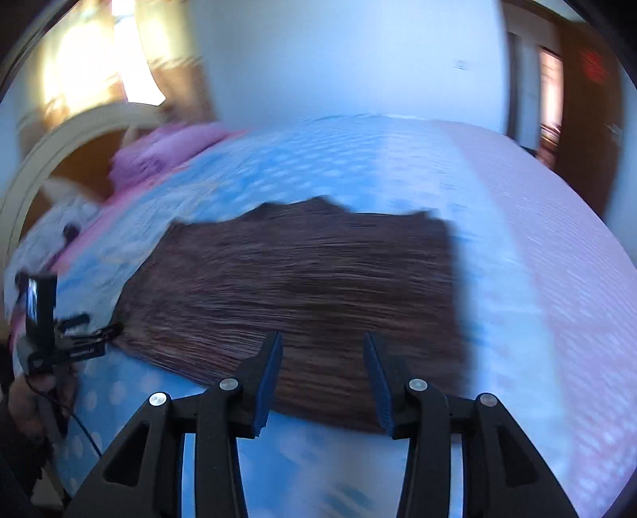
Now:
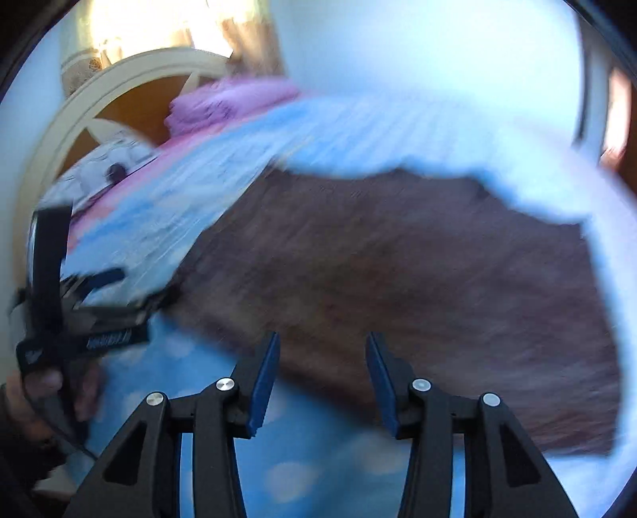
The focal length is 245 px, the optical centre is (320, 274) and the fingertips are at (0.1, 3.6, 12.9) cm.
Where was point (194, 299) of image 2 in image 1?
[131, 331]
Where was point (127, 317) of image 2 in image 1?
[92, 339]
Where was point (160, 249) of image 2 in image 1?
[106, 296]
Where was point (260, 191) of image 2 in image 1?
[165, 244]
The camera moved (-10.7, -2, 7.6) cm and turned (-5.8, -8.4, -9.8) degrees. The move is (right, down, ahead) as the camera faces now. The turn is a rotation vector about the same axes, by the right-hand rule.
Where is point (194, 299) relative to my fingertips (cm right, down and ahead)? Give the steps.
In image 1: (131, 331)
Lens distortion: too large to triangulate
Depth ≈ 18.8 cm
Right of the camera ≈ -10.7 cm
Down from the camera ≈ 2.1 cm
Offset = (right, down, depth) − fingertips = (-10.7, 2.1, 18.8) − (0.1, 3.6, 12.9) = (-10.8, -1.5, 5.9) cm
Between the fingers? no
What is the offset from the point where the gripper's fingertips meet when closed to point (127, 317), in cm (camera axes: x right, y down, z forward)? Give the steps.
In image 1: (92, 339)
Lens distortion: too large to triangulate
Depth ≈ 12.9 cm
Right of the camera ≈ -13.4 cm
Down from the camera ≈ 3.0 cm
Offset = (right, down, depth) − fingertips = (-13.4, 3.0, 12.9) − (0.1, 3.6, 12.9) = (-13.5, -0.6, 0.0) cm
Between the fingers? no
